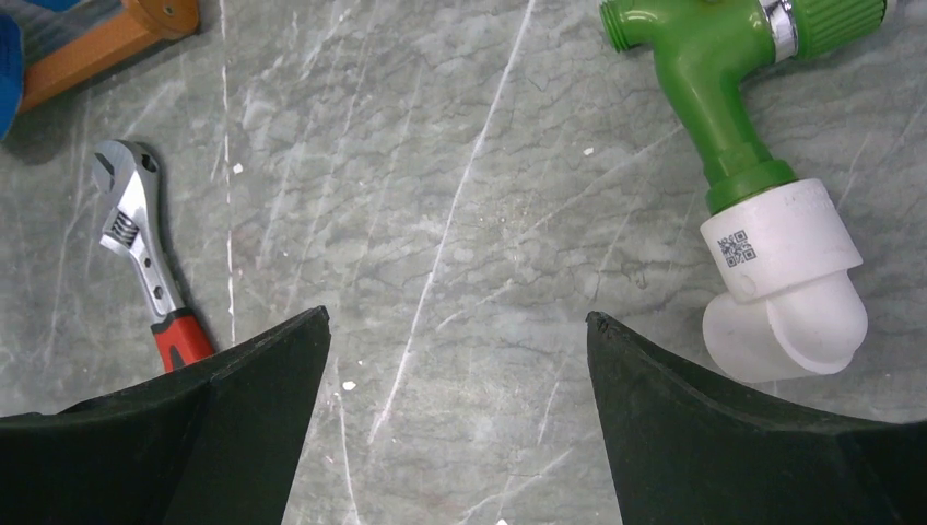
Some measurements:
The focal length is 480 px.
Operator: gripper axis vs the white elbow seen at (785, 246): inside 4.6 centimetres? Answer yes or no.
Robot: no
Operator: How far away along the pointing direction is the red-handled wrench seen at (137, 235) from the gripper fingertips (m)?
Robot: It's 0.121 metres.
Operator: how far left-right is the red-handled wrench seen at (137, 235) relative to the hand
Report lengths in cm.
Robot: Close to 20.7 centimetres left.
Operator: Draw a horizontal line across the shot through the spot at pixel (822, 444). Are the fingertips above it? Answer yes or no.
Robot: Yes.
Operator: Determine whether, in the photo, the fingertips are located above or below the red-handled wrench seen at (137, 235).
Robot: The fingertips appear below the red-handled wrench seen at (137, 235) in the photo.
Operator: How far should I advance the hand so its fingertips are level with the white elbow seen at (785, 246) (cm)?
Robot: Approx. 1.1 centimetres.
